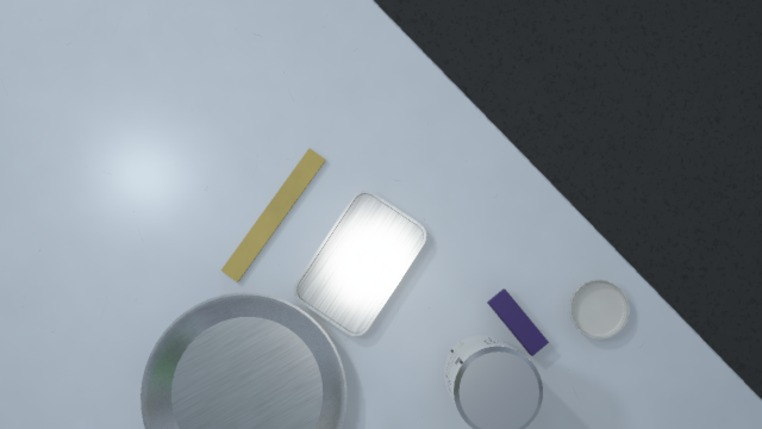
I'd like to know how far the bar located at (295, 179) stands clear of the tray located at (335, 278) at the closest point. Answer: approximately 44 millimeters
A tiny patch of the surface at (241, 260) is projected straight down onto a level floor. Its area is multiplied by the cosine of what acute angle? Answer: approximately 0 deg
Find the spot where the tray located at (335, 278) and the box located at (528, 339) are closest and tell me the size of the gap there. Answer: approximately 82 millimeters
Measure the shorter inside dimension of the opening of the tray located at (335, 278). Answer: approximately 77 millimeters
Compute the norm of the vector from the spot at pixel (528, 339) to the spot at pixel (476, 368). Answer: approximately 113 millimeters
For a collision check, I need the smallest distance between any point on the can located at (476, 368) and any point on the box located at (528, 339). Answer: approximately 11 millimeters
